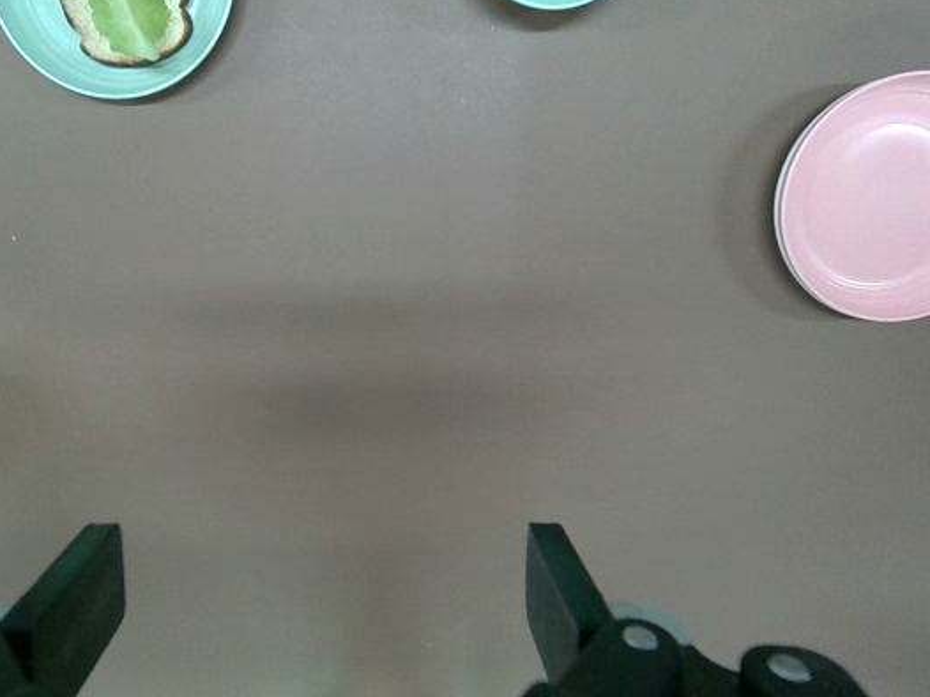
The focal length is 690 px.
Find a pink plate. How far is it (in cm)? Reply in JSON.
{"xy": [863, 195], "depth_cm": 55.2}
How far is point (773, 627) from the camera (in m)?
0.636
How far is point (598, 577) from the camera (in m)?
0.633
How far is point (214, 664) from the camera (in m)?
0.670
